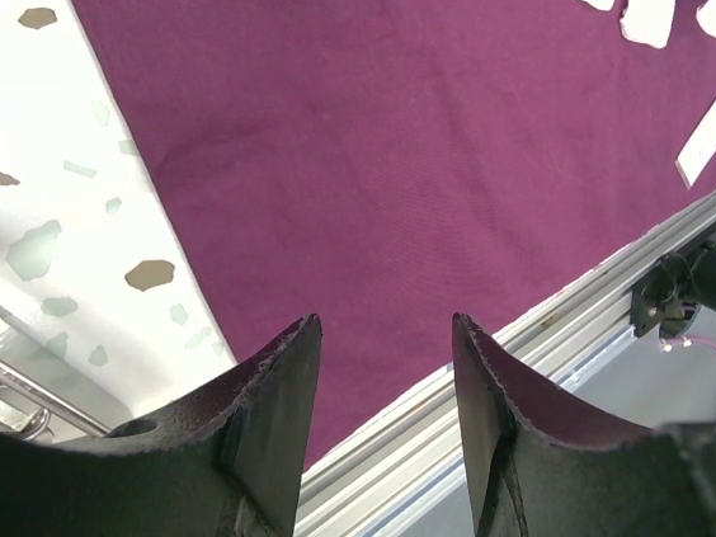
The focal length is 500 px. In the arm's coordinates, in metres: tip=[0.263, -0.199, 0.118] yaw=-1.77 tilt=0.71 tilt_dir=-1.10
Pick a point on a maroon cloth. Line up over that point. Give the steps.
Maroon cloth: at (394, 136)
Spot straight below the gripper: (266, 210)
Error right in the image ≈ 0.069 m
Error up in the image ≈ 0.026 m
Image right, in the arm's axes = (cos(yaw), sin(yaw)) = (cos(-1.77), sin(-1.77)) = (-0.198, -0.980)
Image up, in the arm's axes = (-sin(yaw), cos(yaw)) = (0.980, -0.198)
Move = error right × image right + error up × image up = 0.069 × (-0.198, -0.980) + 0.026 × (0.980, -0.198) = (0.012, -0.073) m
Target = tip + move = (0.263, -0.199) + (0.012, -0.073) = (0.275, -0.272) m
Length of the move = √(0.012² + (-0.073)²) = 0.074 m
Lined up before the move (within 0.02 m)? 0.074 ≥ 0.02, so no
